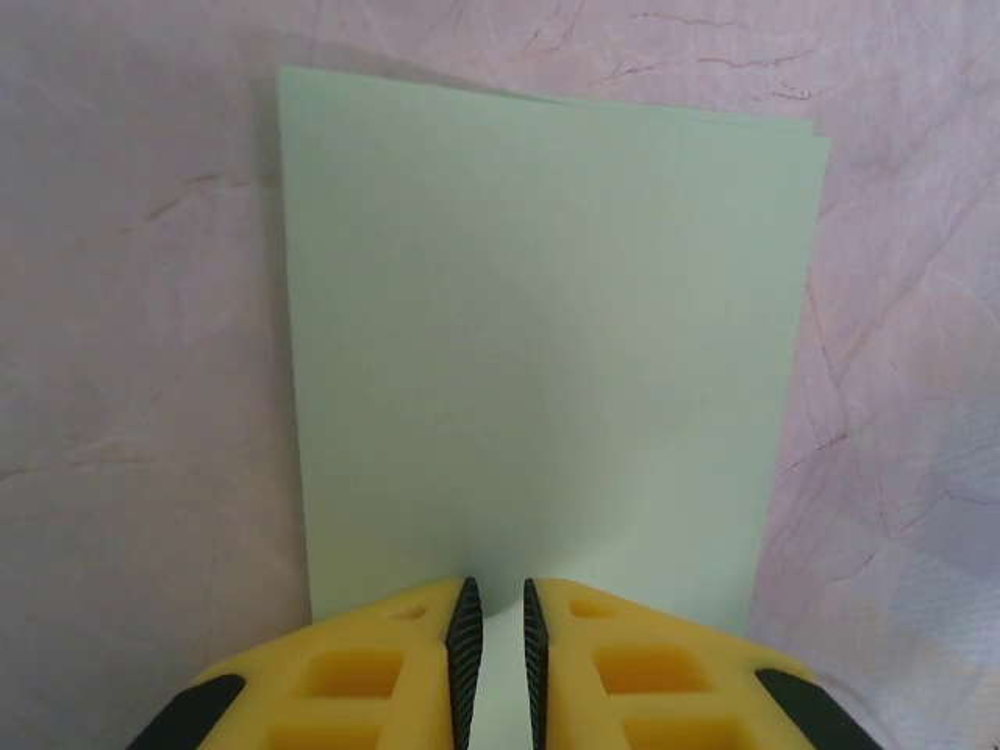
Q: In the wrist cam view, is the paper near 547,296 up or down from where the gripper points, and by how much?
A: 2 inches up.
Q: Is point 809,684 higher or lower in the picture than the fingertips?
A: Lower.
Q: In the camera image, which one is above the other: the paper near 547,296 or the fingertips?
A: The paper near 547,296.
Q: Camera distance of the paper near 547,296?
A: About 3 inches.
